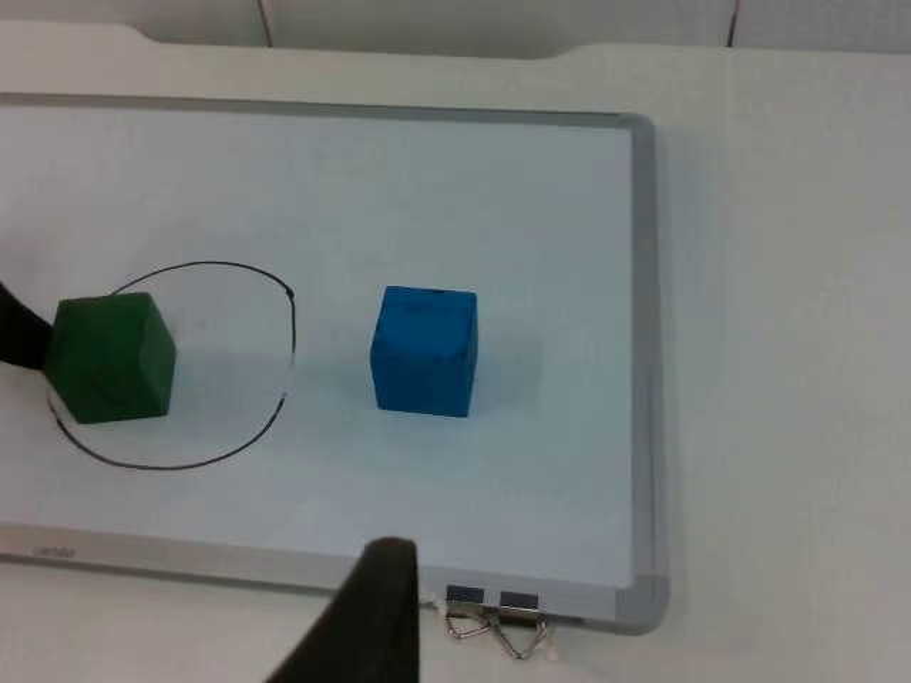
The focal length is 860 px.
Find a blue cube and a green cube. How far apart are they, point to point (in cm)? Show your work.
Blue cube: at (424, 337), depth ≈ 44.3 cm
Green cube: at (108, 366), depth ≈ 44.3 cm
Offset in the image plane ≈ 16.1 cm
Depth offset = 44.3 - 44.3 = 0.0 cm
Distance = sqrt(offset in the image plane^2 + depth offset^2) = sqrt(16.1^2 + 0.0^2) = 16.1 cm
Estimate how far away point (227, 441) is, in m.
0.470
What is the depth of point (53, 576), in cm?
42.7
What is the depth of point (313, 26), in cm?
75.5
